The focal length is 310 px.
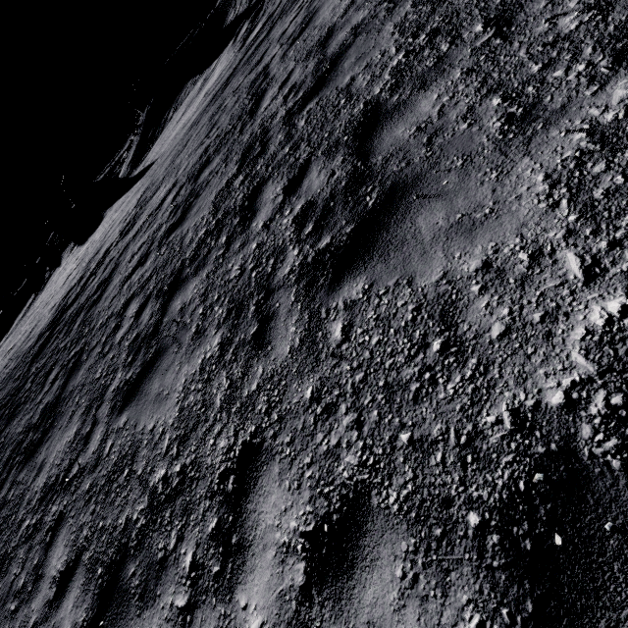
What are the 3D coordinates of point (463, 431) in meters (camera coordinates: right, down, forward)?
(0.84, 0.66, 1.76)

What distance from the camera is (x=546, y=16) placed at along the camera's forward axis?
2762 mm

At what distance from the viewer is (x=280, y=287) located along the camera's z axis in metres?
3.53

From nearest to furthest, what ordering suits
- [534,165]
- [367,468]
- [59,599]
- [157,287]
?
[367,468], [534,165], [59,599], [157,287]

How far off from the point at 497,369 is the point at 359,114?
376cm

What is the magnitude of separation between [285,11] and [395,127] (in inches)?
491

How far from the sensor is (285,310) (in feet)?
10.8

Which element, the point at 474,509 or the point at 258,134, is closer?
the point at 474,509

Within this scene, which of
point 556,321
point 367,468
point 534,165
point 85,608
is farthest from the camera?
point 85,608

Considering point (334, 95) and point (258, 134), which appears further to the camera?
point (258, 134)

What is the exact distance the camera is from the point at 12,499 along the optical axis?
20.6 feet

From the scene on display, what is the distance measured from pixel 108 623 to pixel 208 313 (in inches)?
131

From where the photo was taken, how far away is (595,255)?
1.74 meters

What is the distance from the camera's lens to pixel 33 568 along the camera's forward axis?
4512mm

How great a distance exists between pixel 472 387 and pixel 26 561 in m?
6.88

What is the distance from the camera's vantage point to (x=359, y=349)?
8.10 ft

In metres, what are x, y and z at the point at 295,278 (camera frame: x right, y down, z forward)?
(-0.20, -0.39, 3.43)

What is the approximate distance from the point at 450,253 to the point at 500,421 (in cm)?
121

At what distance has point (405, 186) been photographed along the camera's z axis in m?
2.95

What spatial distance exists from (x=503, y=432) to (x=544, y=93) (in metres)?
2.56

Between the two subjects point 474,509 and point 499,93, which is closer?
point 474,509

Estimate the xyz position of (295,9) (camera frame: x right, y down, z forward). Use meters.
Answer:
(-0.59, -9.92, 10.22)

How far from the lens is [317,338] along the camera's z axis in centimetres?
282
